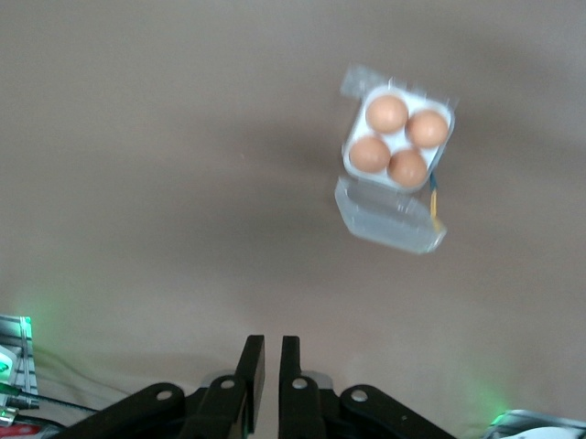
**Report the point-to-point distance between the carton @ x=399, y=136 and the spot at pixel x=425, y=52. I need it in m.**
about 0.092 m

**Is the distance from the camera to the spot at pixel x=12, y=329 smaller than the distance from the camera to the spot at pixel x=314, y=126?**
no

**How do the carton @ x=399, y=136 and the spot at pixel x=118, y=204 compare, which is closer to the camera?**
the carton @ x=399, y=136

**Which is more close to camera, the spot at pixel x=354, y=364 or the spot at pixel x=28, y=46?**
the spot at pixel x=28, y=46

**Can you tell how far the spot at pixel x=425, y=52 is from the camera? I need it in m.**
about 0.375 m

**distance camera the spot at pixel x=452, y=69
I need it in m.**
about 0.383 m

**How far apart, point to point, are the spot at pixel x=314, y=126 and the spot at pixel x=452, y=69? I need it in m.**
about 0.162 m

